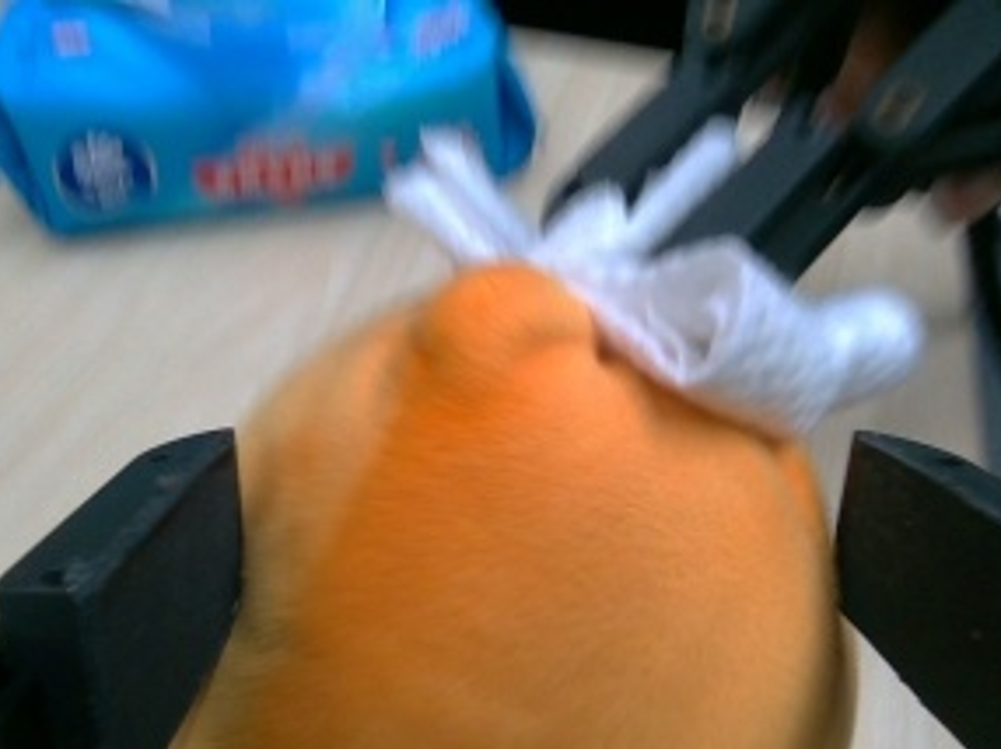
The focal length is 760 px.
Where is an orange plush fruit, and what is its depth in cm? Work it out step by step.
Location: (537, 659)
Edges: (250, 551), (827, 551)
Size in pixels = 827 − 250 = 577 px
Actual size ≈ 7.0 cm
Depth = focal length × actual size / size in pixels = 760 × 7.0 / 577 = 9.2 cm
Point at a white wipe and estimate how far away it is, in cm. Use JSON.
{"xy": [775, 358], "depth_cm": 9.6}
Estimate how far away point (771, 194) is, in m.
0.100
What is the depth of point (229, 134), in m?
0.279
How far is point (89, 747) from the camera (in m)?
0.062
